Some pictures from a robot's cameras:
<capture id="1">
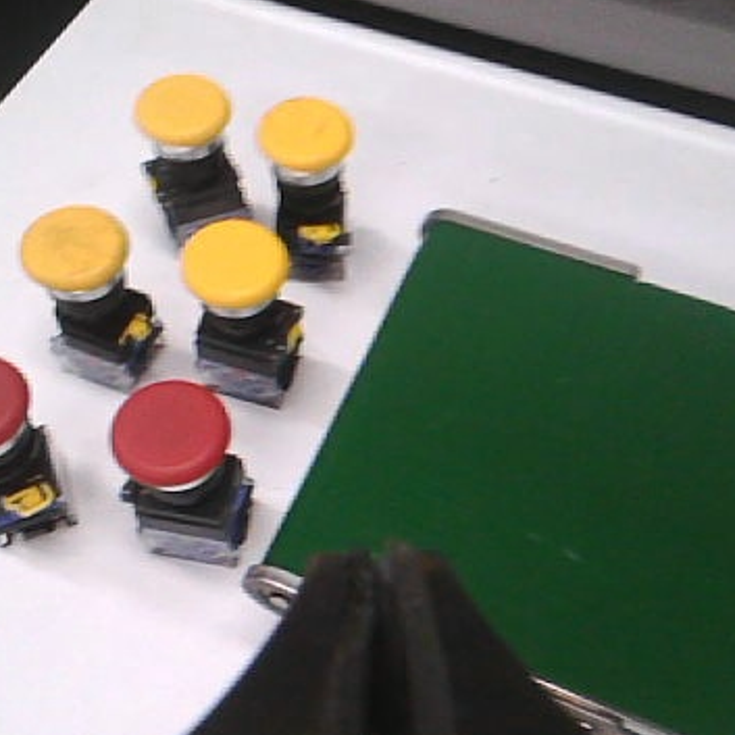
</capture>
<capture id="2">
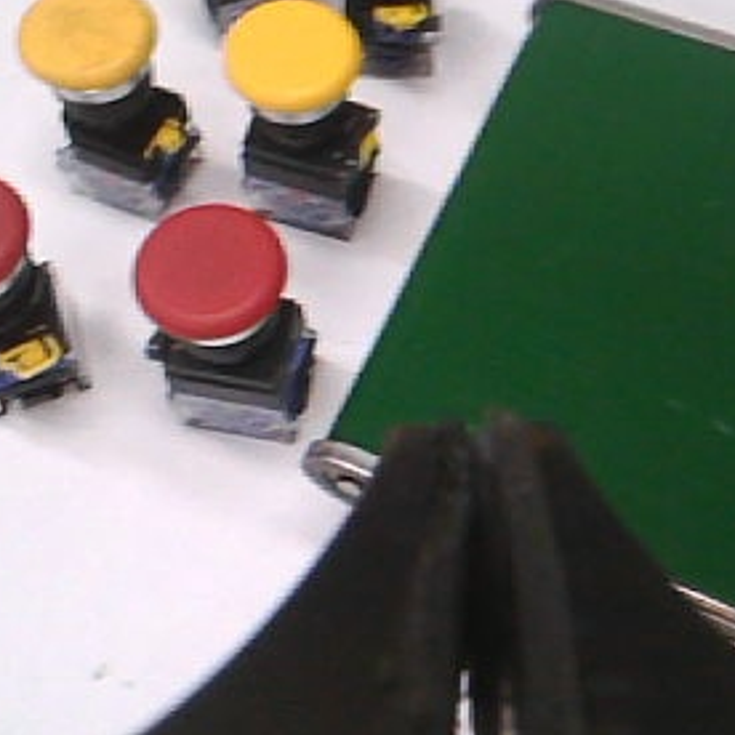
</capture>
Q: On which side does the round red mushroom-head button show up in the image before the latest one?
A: left
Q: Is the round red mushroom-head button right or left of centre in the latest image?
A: left
